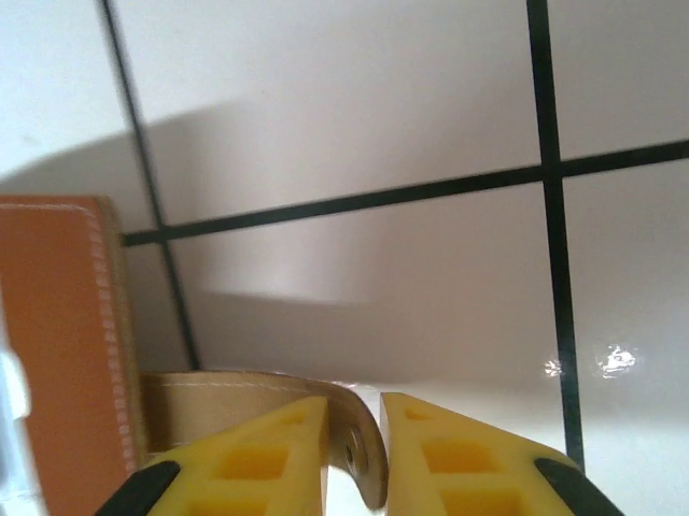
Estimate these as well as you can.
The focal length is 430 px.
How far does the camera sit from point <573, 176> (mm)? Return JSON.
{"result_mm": 92}
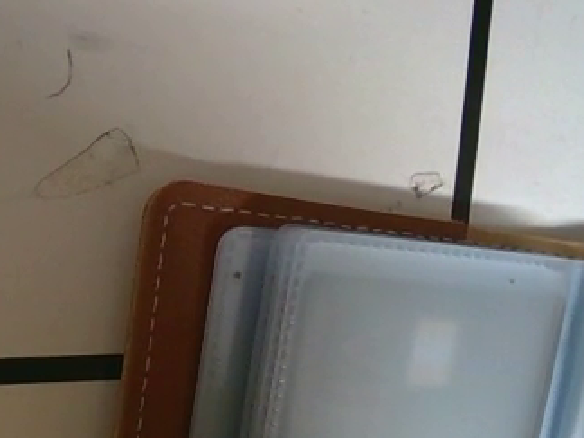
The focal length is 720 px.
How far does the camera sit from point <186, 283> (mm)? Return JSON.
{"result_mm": 100}
